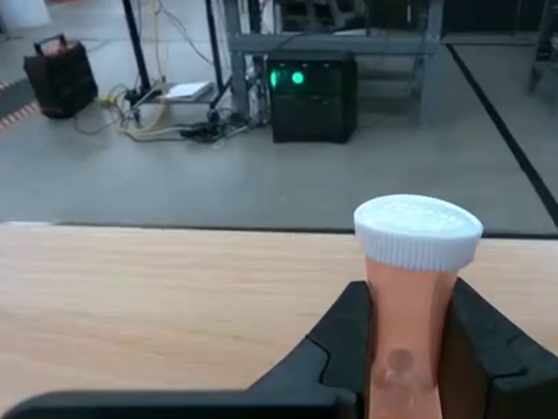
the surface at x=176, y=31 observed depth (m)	3.9
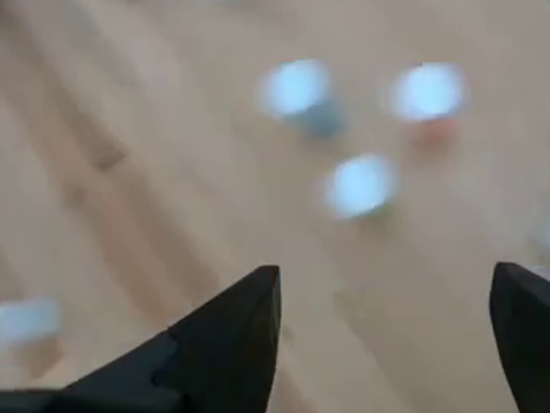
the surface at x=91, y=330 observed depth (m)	0.5
